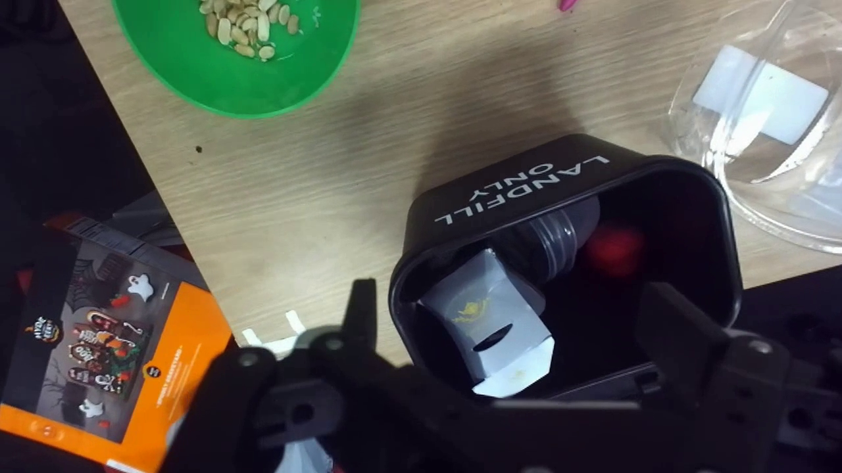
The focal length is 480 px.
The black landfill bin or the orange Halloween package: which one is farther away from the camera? orange Halloween package
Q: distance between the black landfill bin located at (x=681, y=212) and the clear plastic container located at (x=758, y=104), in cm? 16.6
